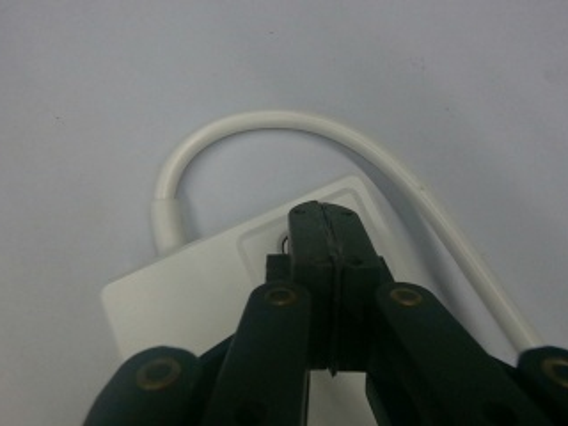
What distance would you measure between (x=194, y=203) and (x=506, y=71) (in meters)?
0.126

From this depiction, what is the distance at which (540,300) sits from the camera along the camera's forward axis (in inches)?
5.09

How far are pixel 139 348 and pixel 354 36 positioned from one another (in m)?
0.132

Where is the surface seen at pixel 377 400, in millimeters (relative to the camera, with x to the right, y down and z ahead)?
(17, 35, 71)

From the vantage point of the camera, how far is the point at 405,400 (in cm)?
6.2

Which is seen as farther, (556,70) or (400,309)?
(556,70)

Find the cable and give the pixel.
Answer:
[283, 123]

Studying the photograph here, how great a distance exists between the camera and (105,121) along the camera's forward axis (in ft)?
0.470

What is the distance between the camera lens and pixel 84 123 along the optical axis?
0.143 metres

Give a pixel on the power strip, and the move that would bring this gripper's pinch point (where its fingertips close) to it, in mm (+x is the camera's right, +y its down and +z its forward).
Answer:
(183, 297), offset (-37, 15, -5)

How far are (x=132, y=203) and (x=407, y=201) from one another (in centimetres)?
9.8

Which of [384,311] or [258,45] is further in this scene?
[258,45]

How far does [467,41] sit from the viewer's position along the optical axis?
14.7cm

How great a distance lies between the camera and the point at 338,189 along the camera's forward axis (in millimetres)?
104

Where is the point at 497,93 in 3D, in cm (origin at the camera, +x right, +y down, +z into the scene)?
(8.0, -4.5, 14.3)

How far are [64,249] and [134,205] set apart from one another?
0.028 m

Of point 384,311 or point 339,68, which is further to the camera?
point 339,68

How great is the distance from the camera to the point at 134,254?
13.4cm

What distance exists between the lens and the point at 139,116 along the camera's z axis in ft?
0.470
